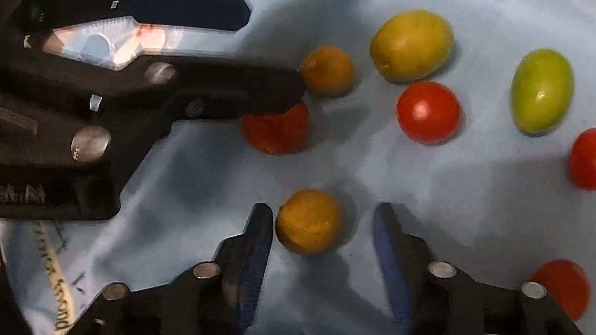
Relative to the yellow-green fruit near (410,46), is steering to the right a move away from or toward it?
Toward.
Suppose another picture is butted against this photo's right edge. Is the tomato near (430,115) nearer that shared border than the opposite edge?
Yes.
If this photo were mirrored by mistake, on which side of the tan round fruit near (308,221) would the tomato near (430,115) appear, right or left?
Left.
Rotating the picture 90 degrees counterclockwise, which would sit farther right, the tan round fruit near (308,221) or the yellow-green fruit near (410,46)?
The tan round fruit.
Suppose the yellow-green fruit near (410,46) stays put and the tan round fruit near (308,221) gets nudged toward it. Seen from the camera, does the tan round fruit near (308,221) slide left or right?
Right.
